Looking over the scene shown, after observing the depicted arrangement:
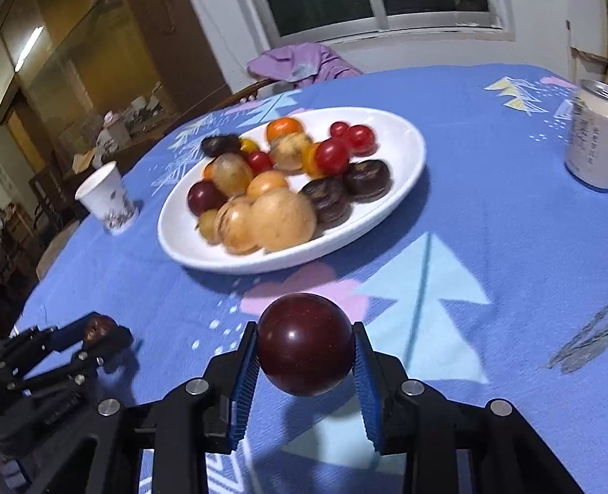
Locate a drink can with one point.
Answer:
(596, 136)

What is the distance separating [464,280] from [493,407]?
0.409 feet

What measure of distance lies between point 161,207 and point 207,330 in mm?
244

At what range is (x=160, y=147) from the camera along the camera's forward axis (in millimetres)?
593

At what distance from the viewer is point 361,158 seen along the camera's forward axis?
29.1 cm

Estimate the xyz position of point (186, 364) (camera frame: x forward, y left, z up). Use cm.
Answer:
(19.1, 8.4, -8.2)

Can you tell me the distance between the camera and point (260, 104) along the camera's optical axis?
0.547m

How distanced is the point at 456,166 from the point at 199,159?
382 mm

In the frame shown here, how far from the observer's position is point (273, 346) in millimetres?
100

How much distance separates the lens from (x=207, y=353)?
19.2 centimetres

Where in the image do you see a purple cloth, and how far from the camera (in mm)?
[300,62], 967 mm

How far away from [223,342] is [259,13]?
5.145 feet

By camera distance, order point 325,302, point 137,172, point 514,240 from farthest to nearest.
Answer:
point 137,172 → point 514,240 → point 325,302

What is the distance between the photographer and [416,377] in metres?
0.141

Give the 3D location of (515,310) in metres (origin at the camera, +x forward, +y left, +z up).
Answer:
(0.144, -0.125, -0.037)

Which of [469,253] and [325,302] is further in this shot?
[469,253]

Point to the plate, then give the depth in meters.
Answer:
(408,150), 0.245 meters

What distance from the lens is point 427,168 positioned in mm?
261

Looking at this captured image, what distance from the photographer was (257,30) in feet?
3.921

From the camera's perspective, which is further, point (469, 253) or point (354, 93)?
point (354, 93)
